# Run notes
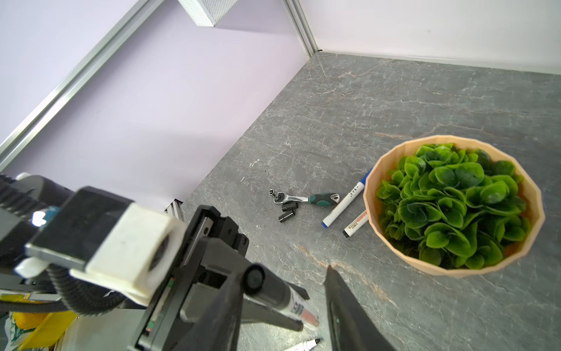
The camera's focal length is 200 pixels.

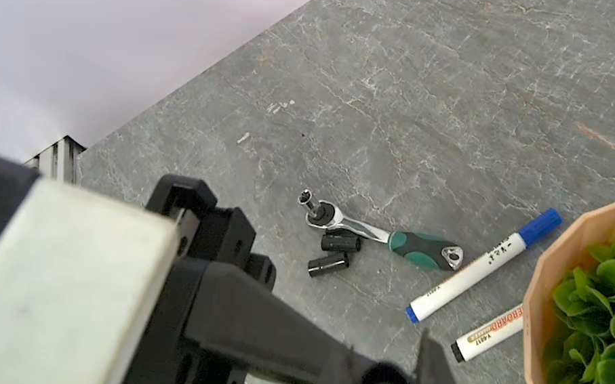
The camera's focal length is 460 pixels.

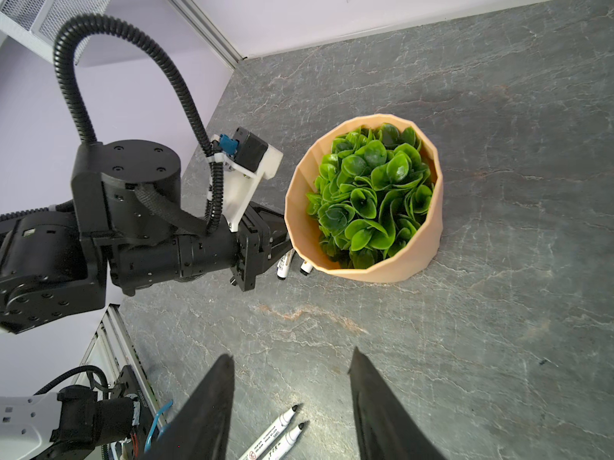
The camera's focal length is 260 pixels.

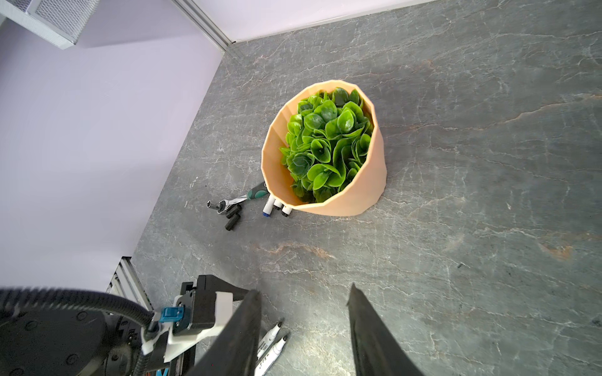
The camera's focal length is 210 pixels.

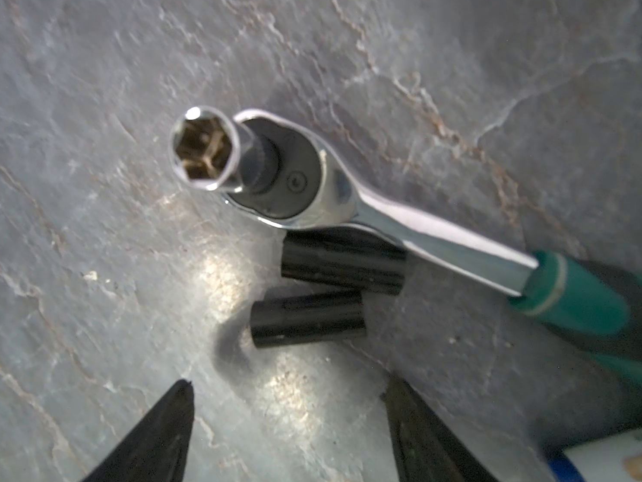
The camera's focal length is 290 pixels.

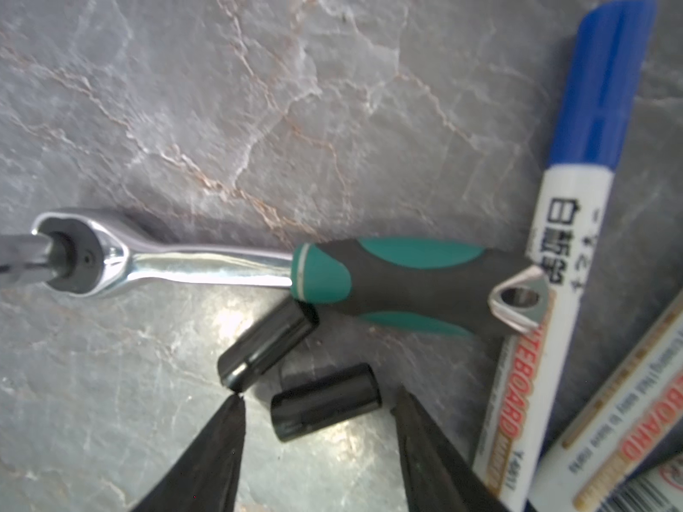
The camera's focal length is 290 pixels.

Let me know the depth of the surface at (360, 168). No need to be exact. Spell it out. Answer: three inches
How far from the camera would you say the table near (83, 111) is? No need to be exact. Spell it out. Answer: four inches
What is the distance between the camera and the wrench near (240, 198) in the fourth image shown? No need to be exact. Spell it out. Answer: seventeen inches
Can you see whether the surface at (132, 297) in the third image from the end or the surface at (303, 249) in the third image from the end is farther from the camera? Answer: the surface at (132, 297) in the third image from the end
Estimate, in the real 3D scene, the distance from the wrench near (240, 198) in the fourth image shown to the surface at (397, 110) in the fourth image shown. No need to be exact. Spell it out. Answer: twelve inches
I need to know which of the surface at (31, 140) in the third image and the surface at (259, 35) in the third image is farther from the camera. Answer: the surface at (259, 35) in the third image
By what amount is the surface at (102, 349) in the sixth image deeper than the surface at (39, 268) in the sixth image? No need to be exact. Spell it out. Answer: one inch
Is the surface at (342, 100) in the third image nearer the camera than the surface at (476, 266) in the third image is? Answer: no
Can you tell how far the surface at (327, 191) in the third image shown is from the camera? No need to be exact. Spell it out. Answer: ten inches
